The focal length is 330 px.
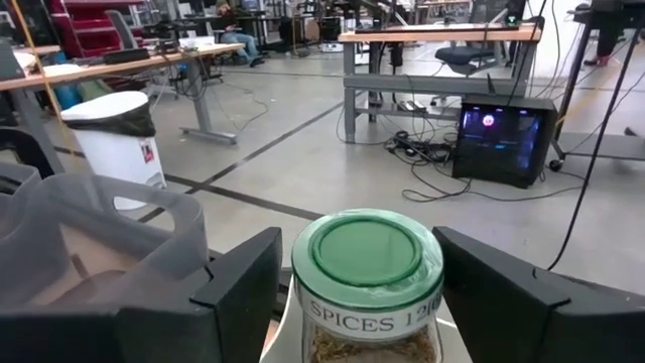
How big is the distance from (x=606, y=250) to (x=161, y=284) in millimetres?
1875

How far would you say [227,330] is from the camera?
63mm

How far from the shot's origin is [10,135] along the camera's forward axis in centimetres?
44.4

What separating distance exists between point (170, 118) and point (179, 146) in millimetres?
938

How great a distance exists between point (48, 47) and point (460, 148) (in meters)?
4.274

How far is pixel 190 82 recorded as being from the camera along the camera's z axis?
2.591 meters

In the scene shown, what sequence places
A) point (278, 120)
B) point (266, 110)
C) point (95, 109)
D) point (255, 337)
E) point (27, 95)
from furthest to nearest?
point (266, 110) → point (278, 120) → point (27, 95) → point (95, 109) → point (255, 337)

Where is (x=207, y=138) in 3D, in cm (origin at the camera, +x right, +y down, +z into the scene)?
(-105.7, -40.2, 292.6)

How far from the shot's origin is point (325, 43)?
6239 millimetres

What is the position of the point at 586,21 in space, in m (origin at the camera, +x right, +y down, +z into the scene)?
(1.597, -0.985, 1.961)

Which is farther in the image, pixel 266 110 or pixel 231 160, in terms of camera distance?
pixel 266 110

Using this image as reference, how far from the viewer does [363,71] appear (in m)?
2.645

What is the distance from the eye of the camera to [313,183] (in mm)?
2114

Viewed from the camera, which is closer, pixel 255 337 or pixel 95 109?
pixel 255 337

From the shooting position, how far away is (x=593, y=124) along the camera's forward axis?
2527 millimetres

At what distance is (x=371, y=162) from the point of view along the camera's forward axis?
231.6 centimetres

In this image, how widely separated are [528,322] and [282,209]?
71.79 inches

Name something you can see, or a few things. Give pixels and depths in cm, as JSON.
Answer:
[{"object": "green lid", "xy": [367, 264], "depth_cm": 8.6}]
